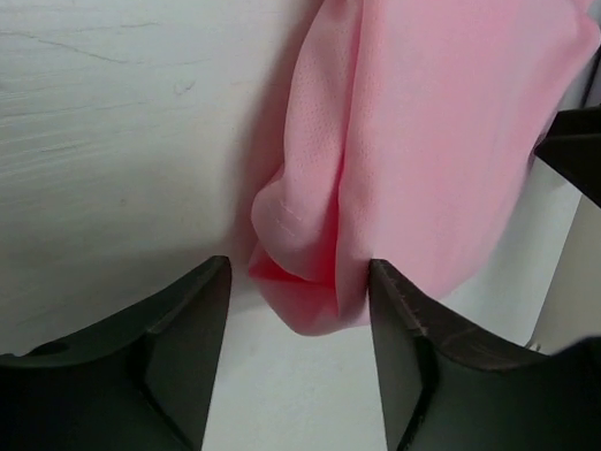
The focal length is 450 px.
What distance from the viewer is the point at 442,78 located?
0.597 ft

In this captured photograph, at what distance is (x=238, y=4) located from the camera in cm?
12.9

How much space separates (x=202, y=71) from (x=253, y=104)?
0.023m

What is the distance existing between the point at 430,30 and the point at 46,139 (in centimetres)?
13.4

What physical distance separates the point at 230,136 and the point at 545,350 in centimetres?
82.7

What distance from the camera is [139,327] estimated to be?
88 mm

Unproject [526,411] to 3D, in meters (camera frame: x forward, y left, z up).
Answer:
(0.043, -0.022, -0.018)

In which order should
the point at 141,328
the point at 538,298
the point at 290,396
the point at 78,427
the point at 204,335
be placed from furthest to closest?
the point at 538,298
the point at 290,396
the point at 204,335
the point at 141,328
the point at 78,427

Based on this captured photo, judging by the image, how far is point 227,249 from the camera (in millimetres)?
162

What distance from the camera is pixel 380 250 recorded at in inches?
6.73

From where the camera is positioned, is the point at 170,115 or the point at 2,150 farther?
the point at 170,115

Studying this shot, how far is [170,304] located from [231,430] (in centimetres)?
12.9

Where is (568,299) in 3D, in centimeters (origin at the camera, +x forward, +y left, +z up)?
(72.2, -43.7, -12.1)

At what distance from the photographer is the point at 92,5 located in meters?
0.103

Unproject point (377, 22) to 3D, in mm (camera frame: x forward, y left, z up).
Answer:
(140, -24, 64)

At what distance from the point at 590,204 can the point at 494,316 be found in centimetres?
28.2

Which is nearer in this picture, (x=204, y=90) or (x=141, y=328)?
(x=141, y=328)

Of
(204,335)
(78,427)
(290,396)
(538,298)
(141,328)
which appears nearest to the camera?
(78,427)

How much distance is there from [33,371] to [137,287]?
0.096 metres

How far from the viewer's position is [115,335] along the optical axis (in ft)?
0.274

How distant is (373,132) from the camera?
15.1 cm

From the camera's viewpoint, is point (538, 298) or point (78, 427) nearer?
point (78, 427)

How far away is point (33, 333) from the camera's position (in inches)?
4.82
